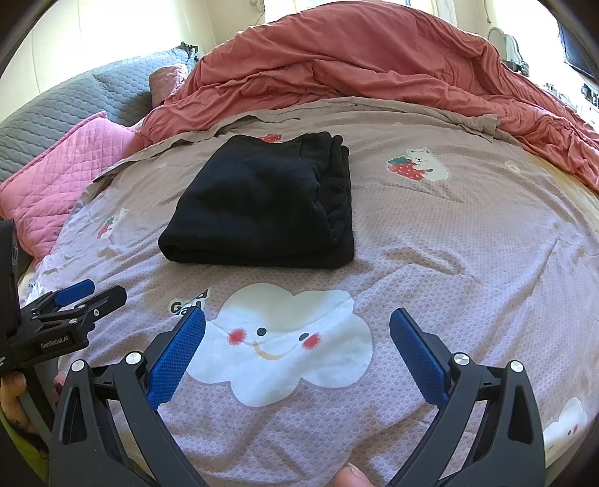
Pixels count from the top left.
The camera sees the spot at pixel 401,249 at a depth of 187 millimeters.
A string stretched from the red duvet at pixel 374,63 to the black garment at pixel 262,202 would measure 588 millimeters.
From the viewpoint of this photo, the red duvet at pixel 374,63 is 464 millimeters away.
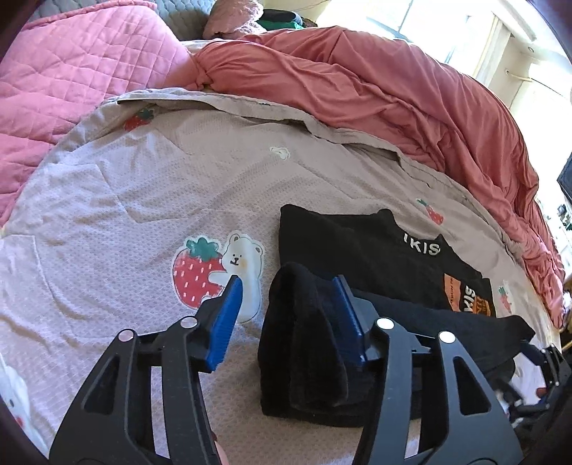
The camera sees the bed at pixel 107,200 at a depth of 187 millimeters.
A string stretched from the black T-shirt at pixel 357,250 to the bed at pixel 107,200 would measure 280 millimeters.
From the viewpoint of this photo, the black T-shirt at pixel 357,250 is 214 millimeters away.
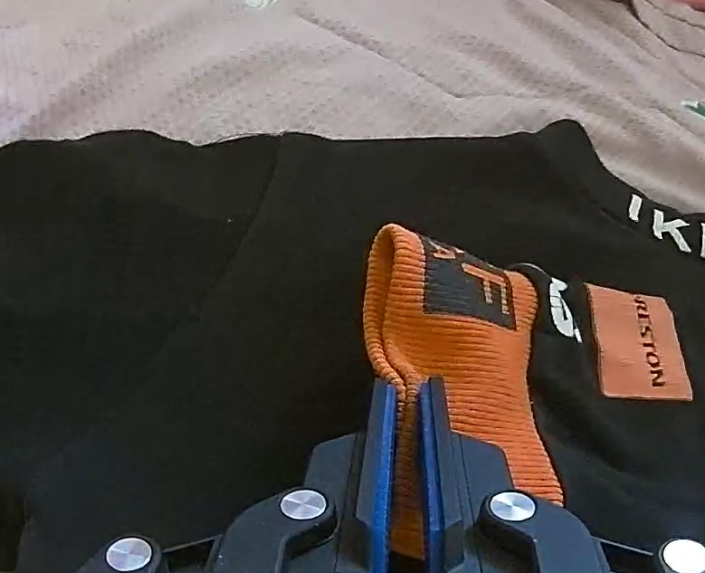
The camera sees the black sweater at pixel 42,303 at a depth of 143 millimeters.
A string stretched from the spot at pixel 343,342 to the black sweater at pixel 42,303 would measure 89 millimeters.
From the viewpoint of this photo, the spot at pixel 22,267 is 148 millimeters away.
